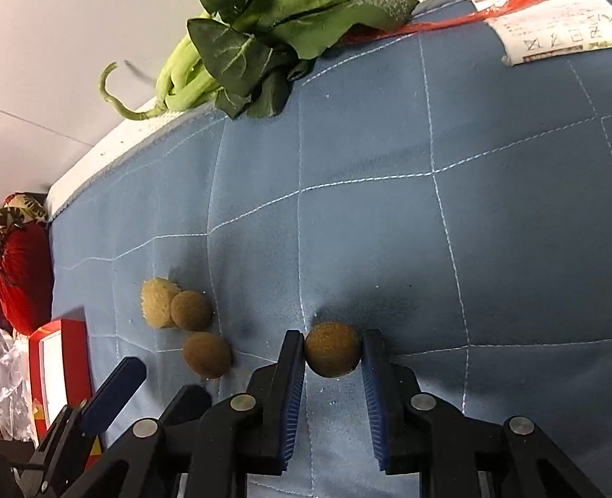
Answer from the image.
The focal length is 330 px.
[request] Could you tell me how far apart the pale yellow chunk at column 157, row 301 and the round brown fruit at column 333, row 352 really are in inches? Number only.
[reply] 4
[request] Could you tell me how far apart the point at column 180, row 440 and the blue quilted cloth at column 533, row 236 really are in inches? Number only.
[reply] 5
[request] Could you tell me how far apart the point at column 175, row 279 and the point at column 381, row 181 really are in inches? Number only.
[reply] 5
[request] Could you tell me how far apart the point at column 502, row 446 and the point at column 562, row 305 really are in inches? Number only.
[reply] 2
